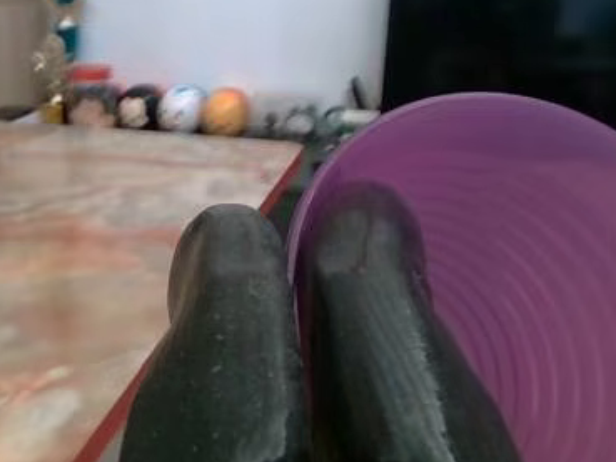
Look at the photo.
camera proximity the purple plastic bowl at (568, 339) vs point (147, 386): point (147, 386)
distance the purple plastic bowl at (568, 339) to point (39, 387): 0.322 metres
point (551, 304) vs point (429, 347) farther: point (551, 304)
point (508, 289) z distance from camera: 0.133 metres
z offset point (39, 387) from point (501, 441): 0.308 metres
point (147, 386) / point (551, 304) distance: 0.087 metres
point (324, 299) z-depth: 0.076 metres
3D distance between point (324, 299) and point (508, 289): 0.068 metres
